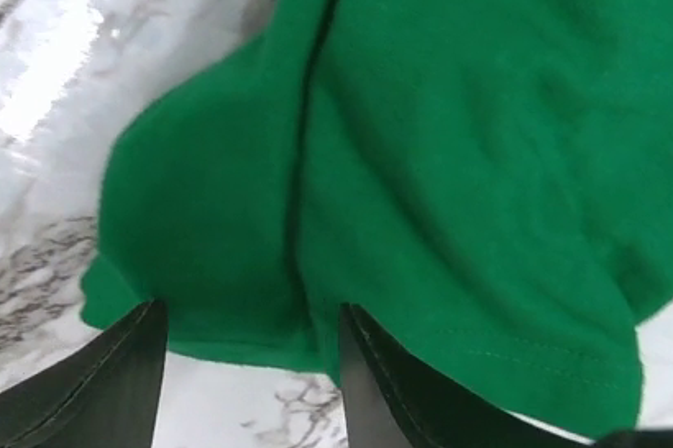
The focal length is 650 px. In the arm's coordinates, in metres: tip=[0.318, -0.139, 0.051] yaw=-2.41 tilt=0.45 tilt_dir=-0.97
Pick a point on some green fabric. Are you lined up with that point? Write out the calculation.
Green fabric: at (509, 110)
Going straight down, the gripper lands at: (249, 286)
Gap right in the picture ~ 0.060 m
Gap up in the picture ~ 0.044 m
Picture right, in the arm's axes = (cos(yaw), sin(yaw)) = (cos(-2.41), sin(-2.41)) = (-0.744, -0.668)
Picture up, in the arm's axes = (-sin(yaw), cos(yaw)) = (0.668, -0.744)
Move = gap right * picture right + gap up * picture up = 0.060 * (-0.744, -0.668) + 0.044 * (0.668, -0.744) = (-0.015, -0.073) m
Goal = tip + move = (0.318, -0.139) + (-0.015, -0.073) = (0.303, -0.212) m
Distance to move = sqrt((-0.015)**2 + (-0.073)**2) = 0.075 m
Lined up (within 0.02 m)? 0.075 >= 0.02, so no
